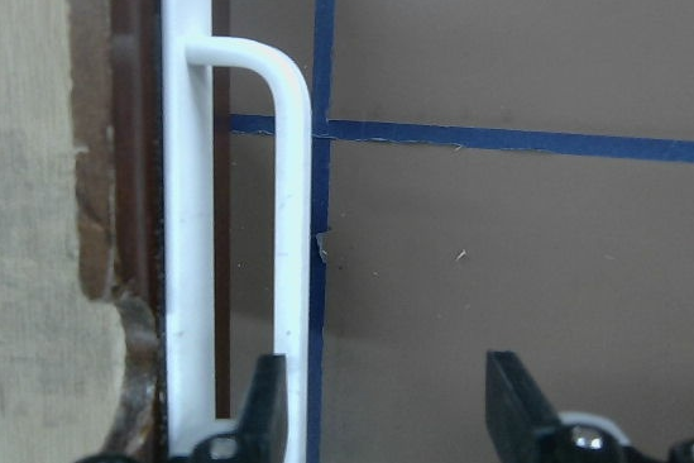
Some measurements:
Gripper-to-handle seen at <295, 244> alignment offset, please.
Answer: To line the gripper up with the handle seen at <295, 244>, it should move 2.4 cm to the left and 4.0 cm up.
